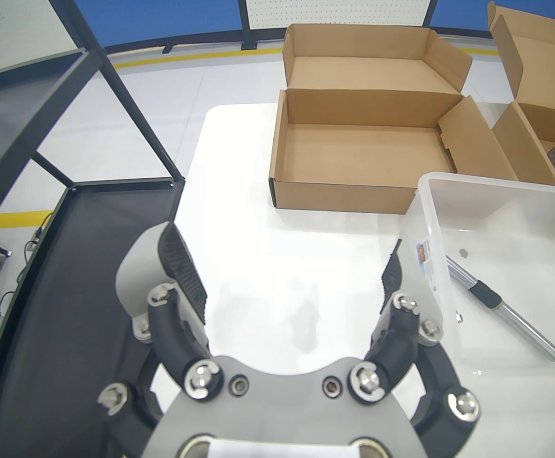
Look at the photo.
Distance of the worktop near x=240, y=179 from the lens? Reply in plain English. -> I'd say 380 mm.
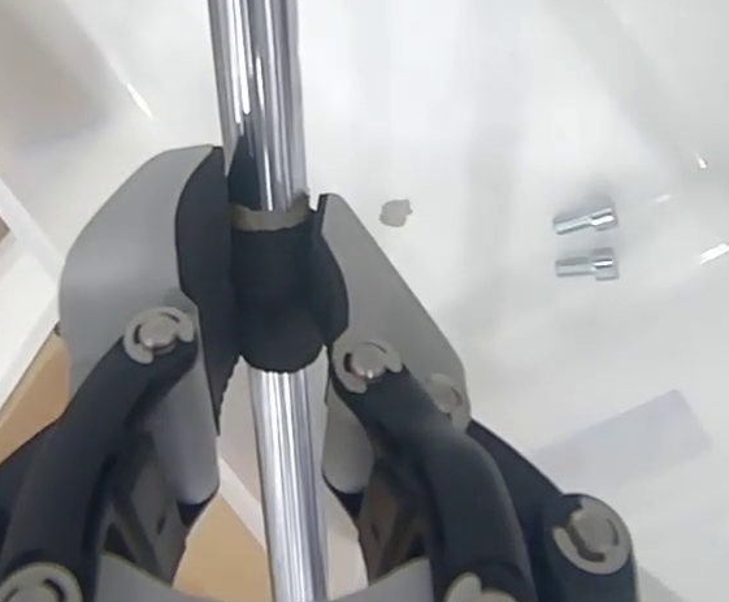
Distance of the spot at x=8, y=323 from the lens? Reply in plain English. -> I'd say 302 mm.
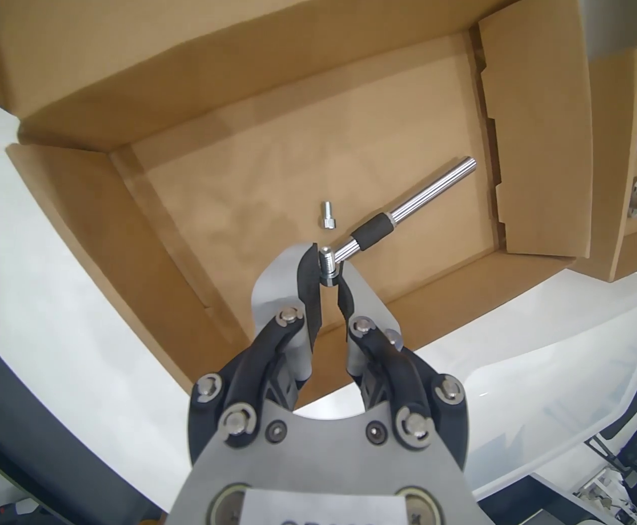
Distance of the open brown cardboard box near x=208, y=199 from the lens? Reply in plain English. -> I'd say 179 mm.
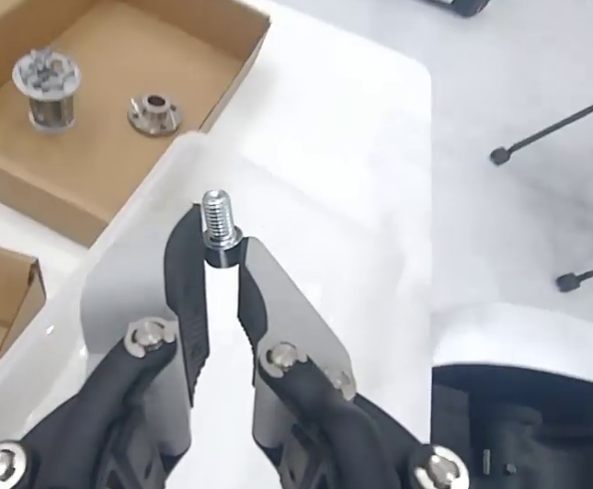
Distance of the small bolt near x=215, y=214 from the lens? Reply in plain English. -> I'd say 129 mm.
